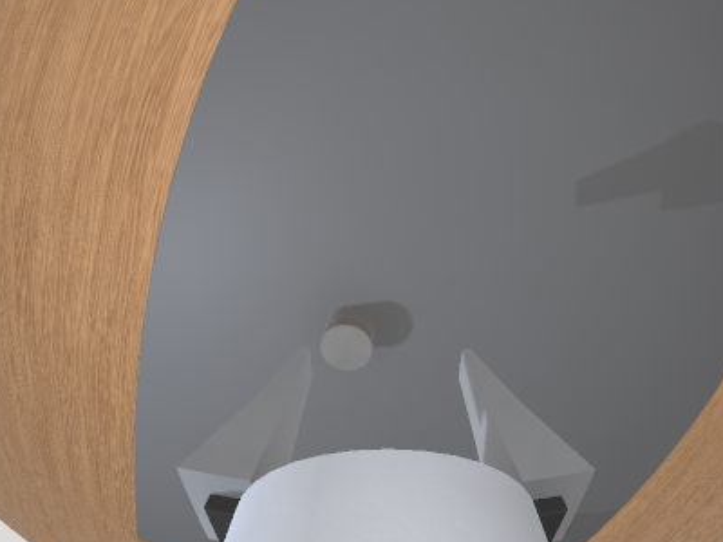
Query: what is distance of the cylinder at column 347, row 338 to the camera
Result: 31.4 centimeters
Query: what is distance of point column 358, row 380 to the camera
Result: 37.1 centimeters
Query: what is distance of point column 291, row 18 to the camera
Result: 27.1 centimeters
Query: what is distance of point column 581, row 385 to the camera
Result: 36.2 centimeters
